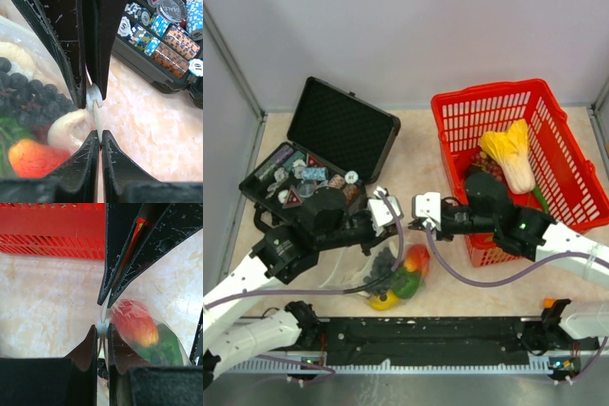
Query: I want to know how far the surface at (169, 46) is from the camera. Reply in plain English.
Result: The z-distance from the camera to the surface at (169, 46) is 16.8 inches.
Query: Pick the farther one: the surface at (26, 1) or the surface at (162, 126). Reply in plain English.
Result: Comparing the surface at (162, 126) and the surface at (26, 1), the more distant object is the surface at (162, 126).
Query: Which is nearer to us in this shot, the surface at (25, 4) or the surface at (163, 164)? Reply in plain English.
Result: Measured from the camera, the closer of the surface at (25, 4) and the surface at (163, 164) is the surface at (25, 4).
